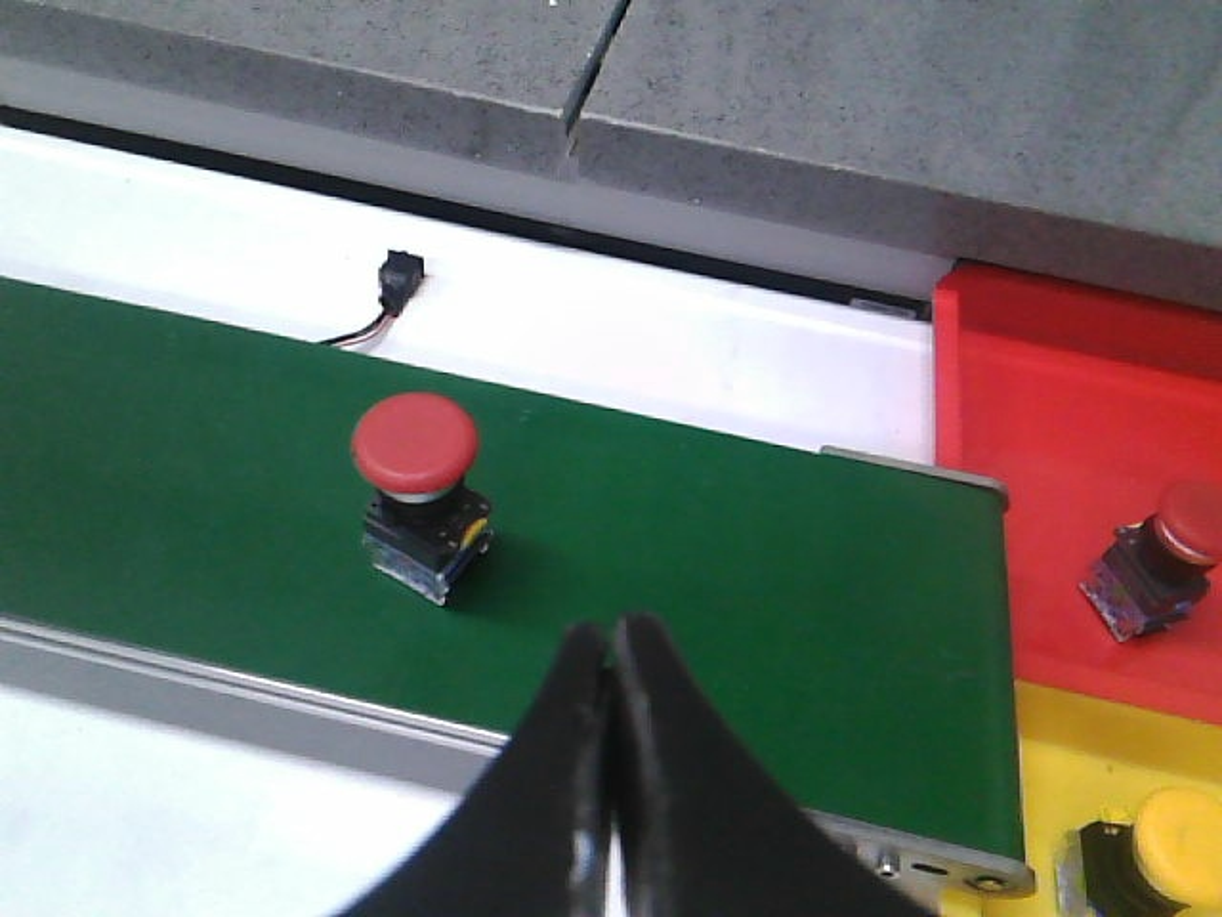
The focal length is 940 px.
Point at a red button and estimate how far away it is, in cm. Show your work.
Location: (413, 440)
Endpoints: (352, 443), (478, 443)
Apparent size = 478 - 352 = 126 px
Actual size ≈ 3.8 cm
Depth = focal length × actual size / apparent size = 940 × 3.8 / 126 = 28.3 cm
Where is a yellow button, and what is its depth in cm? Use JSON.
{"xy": [1177, 830], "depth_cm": 30.0}
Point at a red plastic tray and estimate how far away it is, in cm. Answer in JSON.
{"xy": [1079, 392], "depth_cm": 52.2}
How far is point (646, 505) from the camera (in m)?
0.369
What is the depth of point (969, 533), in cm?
37.3
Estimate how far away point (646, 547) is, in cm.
35.7
